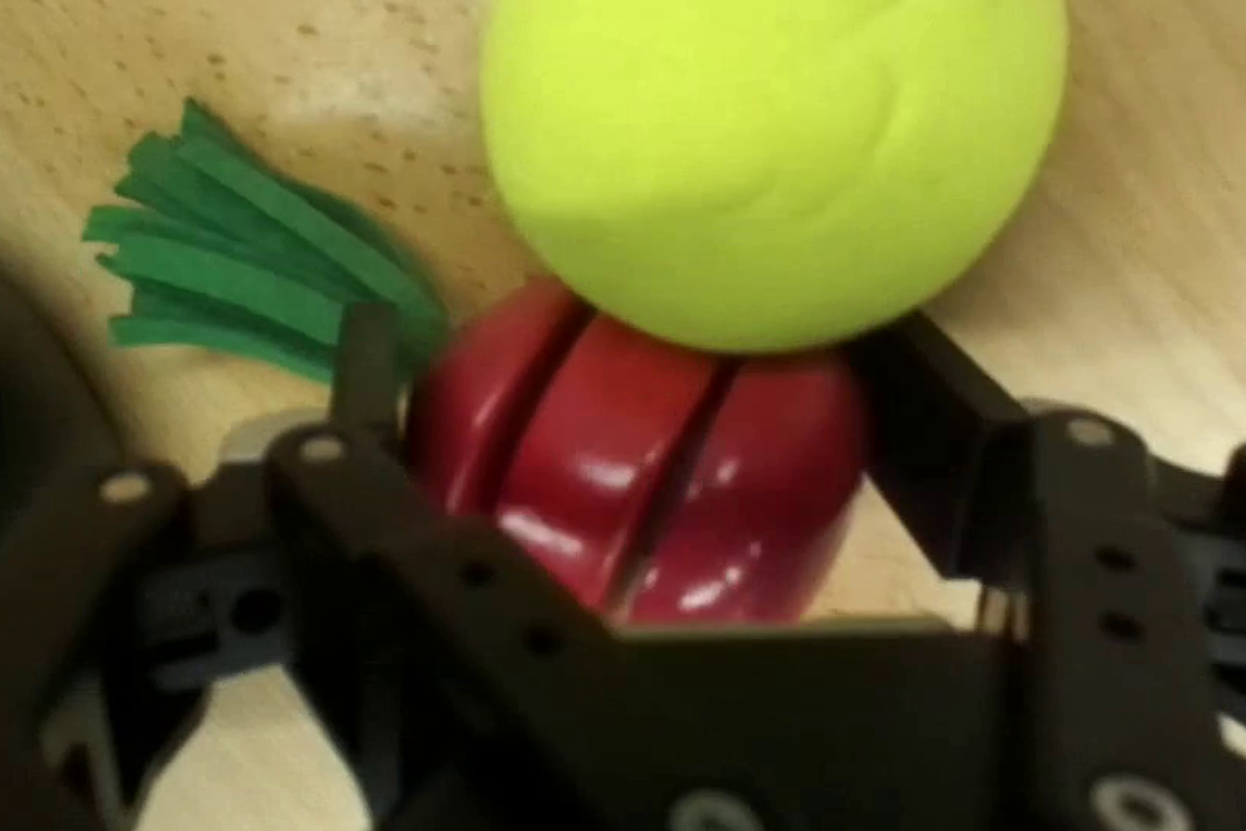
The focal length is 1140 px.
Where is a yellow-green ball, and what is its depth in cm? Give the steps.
Pixel: (773, 64)
Edge pixels: (487, 46), (1061, 80)
Span in the image = sqrt((1061 - 487)^2 + (80 - 46)^2) = 575 px
Real span: about 5.9 cm
Distance = focal length * real span / span in the image = 1140 * 5.9 / 575 = 11.7 cm
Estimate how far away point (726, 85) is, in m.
0.11
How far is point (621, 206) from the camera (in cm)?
12.3
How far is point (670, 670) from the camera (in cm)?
8.7
